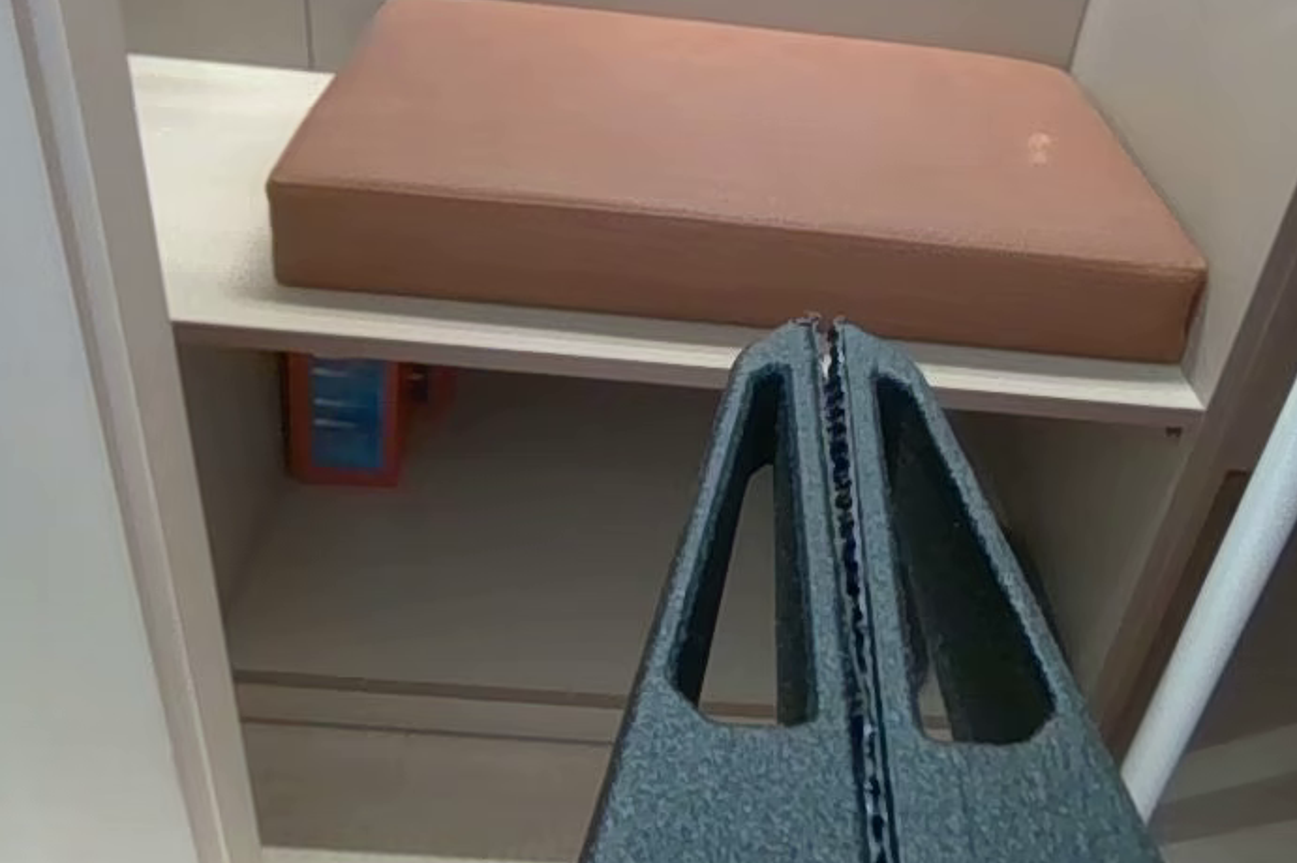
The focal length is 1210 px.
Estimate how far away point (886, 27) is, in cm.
120.6
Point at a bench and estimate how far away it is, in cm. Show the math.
Location: (717, 169)
Edge pixels: (296, 134), (1171, 213)
Size in pixels = √((1171 - 296)² + (213 - 134)²) = 879 px
True size ≈ 67.1 cm
Distance = focal length · true size / size in pixels = 1210 · 67.1 / 879 = 92.4 cm
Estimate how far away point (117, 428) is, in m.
0.580
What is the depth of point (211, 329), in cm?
84.6
